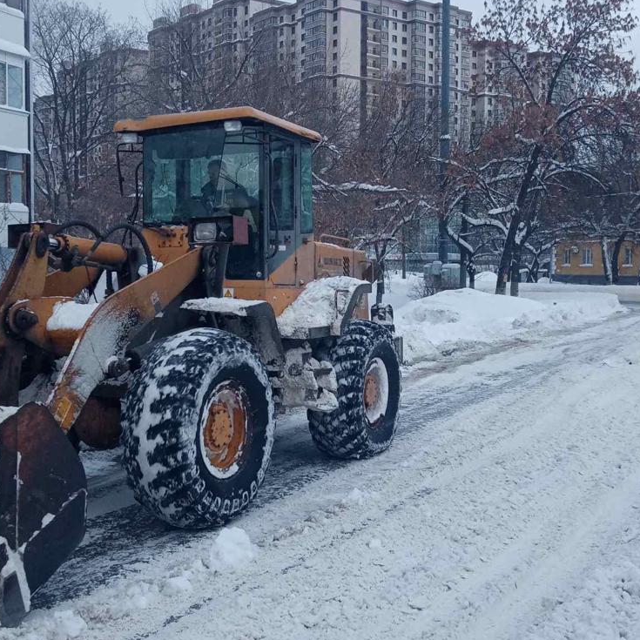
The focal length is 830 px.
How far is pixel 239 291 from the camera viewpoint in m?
6.31

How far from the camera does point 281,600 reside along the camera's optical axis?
4246 mm

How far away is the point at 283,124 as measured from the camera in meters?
6.46

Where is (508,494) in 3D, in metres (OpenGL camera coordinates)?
(1.34, -1.23, -6.00)

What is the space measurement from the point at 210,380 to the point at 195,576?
108 cm

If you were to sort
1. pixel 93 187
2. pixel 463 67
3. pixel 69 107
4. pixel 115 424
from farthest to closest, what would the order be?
pixel 463 67
pixel 69 107
pixel 93 187
pixel 115 424

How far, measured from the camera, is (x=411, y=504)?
574 centimetres

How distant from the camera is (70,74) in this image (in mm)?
34594

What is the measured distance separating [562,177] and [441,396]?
16.5 meters

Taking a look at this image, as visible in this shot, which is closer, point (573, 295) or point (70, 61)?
point (573, 295)

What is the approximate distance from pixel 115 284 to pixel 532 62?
20.7m

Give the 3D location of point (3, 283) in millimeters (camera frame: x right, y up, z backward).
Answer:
(-1923, 222, -5009)

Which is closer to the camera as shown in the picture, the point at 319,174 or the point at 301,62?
the point at 319,174

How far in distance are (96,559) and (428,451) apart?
3.32m

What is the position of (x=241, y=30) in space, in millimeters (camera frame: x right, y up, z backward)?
(-3639, 13469, -38251)

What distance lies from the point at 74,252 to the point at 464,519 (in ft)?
10.0

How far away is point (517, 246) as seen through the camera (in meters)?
25.6

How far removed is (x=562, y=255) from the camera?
201ft

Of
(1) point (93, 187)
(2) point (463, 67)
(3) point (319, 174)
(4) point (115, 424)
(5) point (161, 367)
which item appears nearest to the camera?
(5) point (161, 367)

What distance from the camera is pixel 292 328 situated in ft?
20.9

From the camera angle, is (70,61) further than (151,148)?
Yes

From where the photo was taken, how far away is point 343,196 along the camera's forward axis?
64.9ft

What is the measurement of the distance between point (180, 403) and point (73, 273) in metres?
1.91
